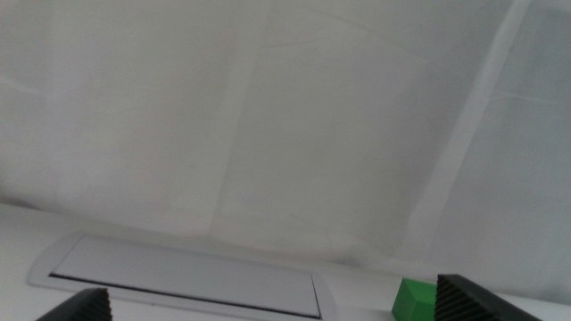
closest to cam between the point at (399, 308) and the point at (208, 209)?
point at (399, 308)
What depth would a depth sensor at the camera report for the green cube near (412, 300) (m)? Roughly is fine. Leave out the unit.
0.46
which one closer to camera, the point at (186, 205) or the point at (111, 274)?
point at (111, 274)
